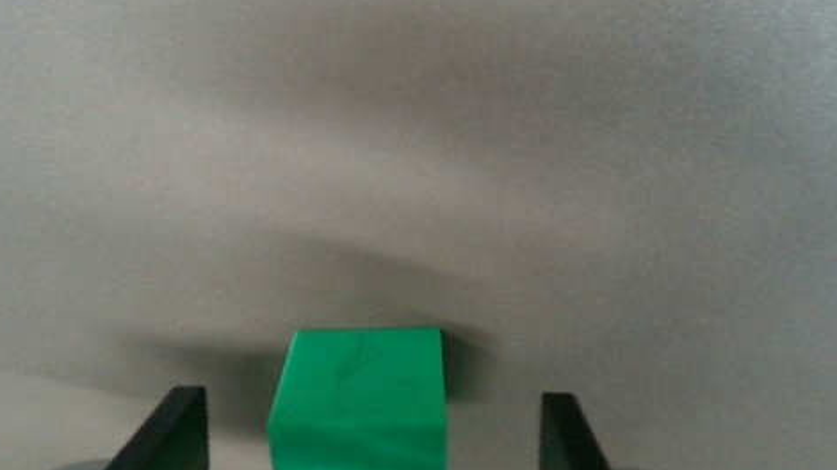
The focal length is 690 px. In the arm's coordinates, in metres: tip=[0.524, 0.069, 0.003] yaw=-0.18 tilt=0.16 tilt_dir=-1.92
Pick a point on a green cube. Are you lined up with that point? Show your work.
Green cube: at (360, 438)
Going straight down, the gripper lands at: (373, 444)
Offset right in the picture ≈ 0.001 m
Offset up in the picture ≈ 0.023 m
Picture right, in the arm's axes = (cos(yaw), sin(yaw)) = (cos(-0.18), sin(-0.18)) = (0.984, -0.179)
Picture up, in the arm's axes = (-sin(yaw), cos(yaw)) = (0.179, 0.984)
Move = offset right × picture right + offset up × picture up = 0.001 × (0.984, -0.179) + 0.023 × (0.179, 0.984) = (0.005, 0.022) m
New position = tip + move = (0.524, 0.069) + (0.005, 0.022) = (0.529, 0.091) m
Distance to move = √(0.005² + 0.022²) = 0.023 m
Lined up (within 0.02 m)? 0.023 ≥ 0.02, so no
